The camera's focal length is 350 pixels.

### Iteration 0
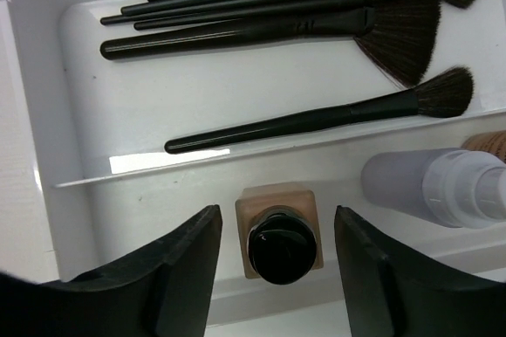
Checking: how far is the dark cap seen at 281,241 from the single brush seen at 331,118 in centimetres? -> 10.3 centimeters

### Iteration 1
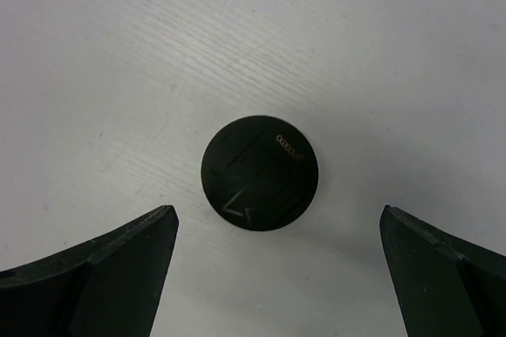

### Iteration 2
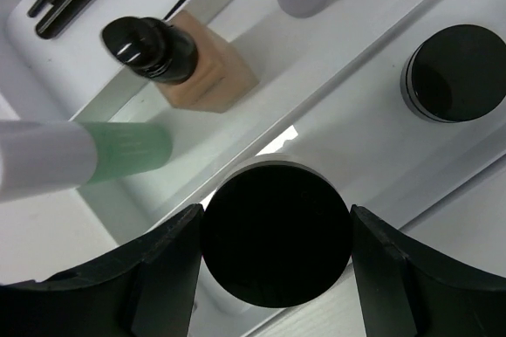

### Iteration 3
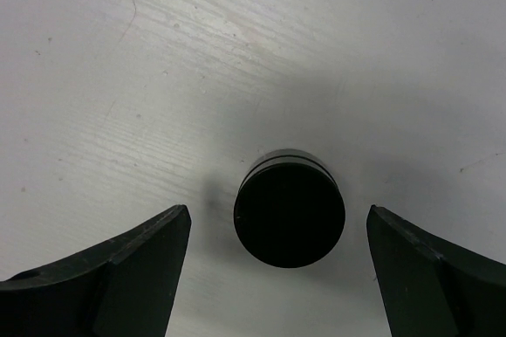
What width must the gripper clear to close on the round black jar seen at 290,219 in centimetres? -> 4.7 centimeters
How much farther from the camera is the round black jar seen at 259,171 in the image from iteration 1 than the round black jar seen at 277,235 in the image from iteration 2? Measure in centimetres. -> 4.4 centimeters
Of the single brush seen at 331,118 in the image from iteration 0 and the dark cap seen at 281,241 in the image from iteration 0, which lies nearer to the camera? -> the dark cap
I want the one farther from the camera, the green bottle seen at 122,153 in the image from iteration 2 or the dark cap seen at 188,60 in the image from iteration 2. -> the green bottle
